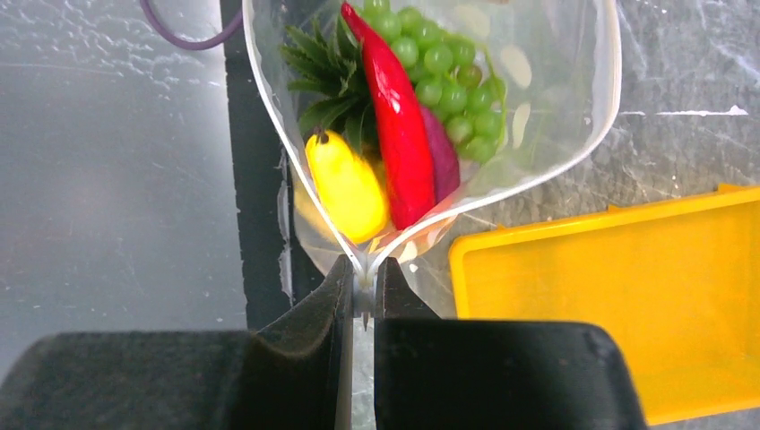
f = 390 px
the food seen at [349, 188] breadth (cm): 3.9
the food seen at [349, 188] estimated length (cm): 7.6
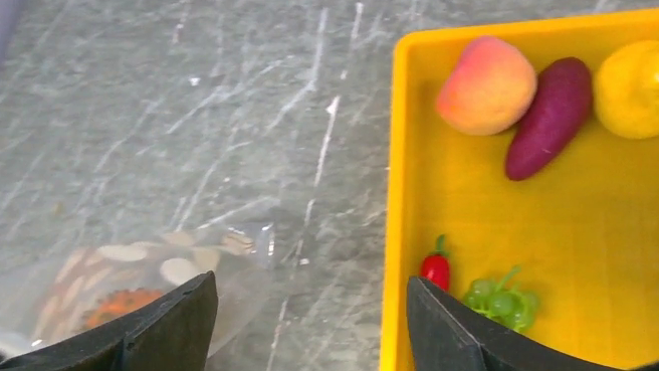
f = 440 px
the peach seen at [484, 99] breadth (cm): 6.7
